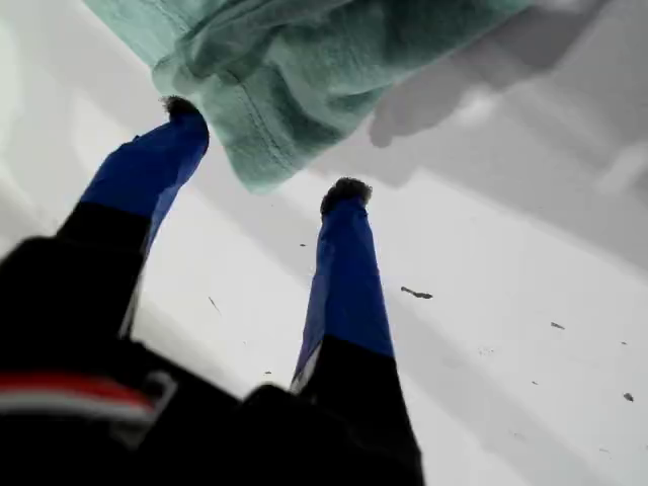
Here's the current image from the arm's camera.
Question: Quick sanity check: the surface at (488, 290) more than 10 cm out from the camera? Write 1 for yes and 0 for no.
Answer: 1

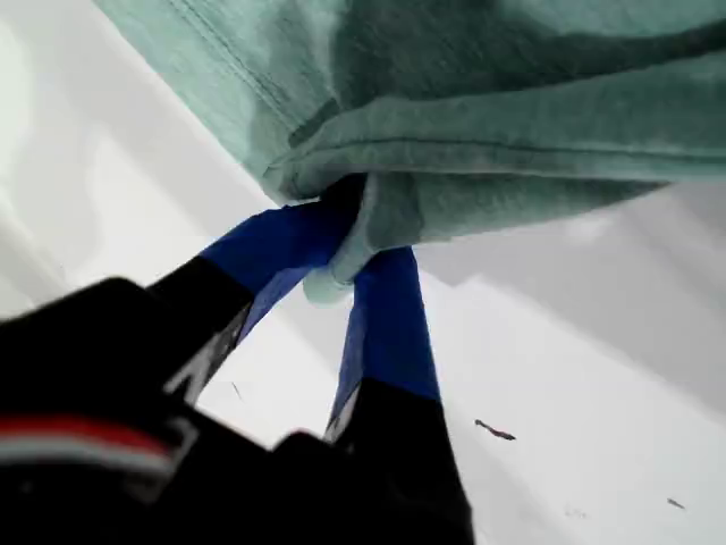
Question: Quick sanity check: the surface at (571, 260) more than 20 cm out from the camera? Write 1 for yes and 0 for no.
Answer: 0

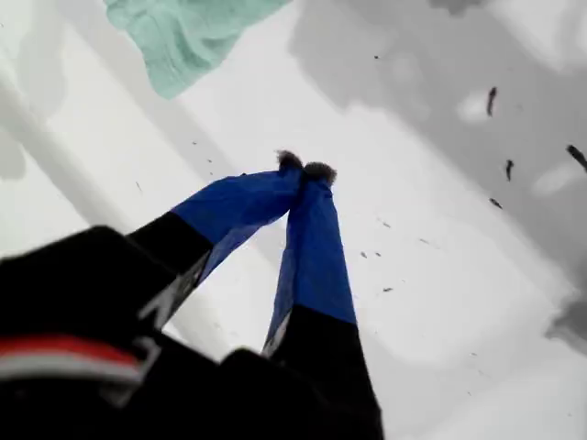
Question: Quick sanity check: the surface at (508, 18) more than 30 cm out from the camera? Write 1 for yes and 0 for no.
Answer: 0

